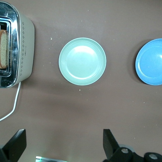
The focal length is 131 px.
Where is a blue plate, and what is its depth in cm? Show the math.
Position in the image: (157, 61)
Edge pixels: (157, 38), (157, 85)
Span in pixels = 85 − 38 = 47 px
Physical span ≈ 19.9 cm
Depth = focal length × physical span ÷ span in pixels = 131 × 19.9 ÷ 47 = 55.5 cm
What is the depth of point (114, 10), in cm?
52.9
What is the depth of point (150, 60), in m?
0.567
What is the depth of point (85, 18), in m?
0.533
